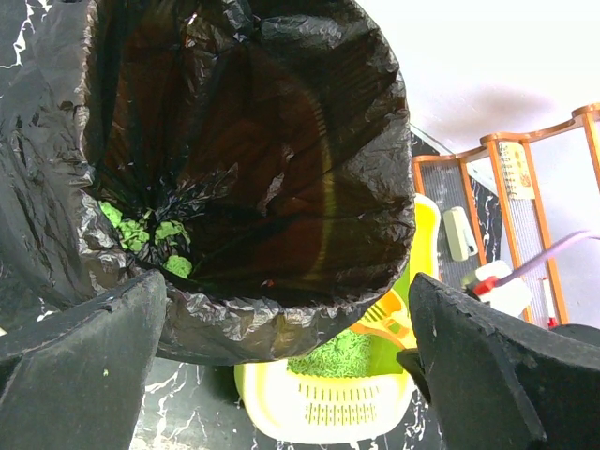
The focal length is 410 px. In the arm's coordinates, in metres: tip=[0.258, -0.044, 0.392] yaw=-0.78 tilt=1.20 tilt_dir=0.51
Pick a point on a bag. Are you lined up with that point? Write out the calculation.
Bag: at (202, 117)
Where the gripper would land, going straight down: (203, 289)
Gap right in the image ≈ 0.053 m
Gap up in the image ≈ 0.177 m
Image right, in the arm's axes = (cos(yaw), sin(yaw)) = (cos(-0.78), sin(-0.78)) = (0.711, -0.703)
Image up, in the arm's axes = (-sin(yaw), cos(yaw)) = (0.703, 0.711)
Move = gap right · image right + gap up · image up = 0.053 · (0.711, -0.703) + 0.177 · (0.703, 0.711) = (0.162, 0.089) m
New position = tip + move = (0.258, -0.044) + (0.162, 0.089) = (0.420, 0.045) m
Distance to move = √(0.162² + 0.089²) = 0.185 m
Lined up (within 0.02 m)? 0.185 ≥ 0.02, so no
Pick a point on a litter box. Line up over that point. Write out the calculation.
Litter box: at (307, 410)
Where the gripper would land, going straight down: (203, 289)
Gap right in the image ≈ 0.231 m
Gap up in the image ≈ -0.118 m
Image right, in the arm's axes = (cos(yaw), sin(yaw)) = (cos(-0.78), sin(-0.78)) = (0.711, -0.703)
Image up, in the arm's axes = (-sin(yaw), cos(yaw)) = (0.703, 0.711)
Move = gap right · image right + gap up · image up = 0.231 · (0.711, -0.703) + (-0.118) · (0.703, 0.711) = (0.081, -0.246) m
New position = tip + move = (0.258, -0.044) + (0.081, -0.246) = (0.339, -0.290) m
Distance to move = √(0.081² + (-0.246)²) = 0.259 m
Lined up already (within 0.02 m)? 0.259 ≥ 0.02, so no
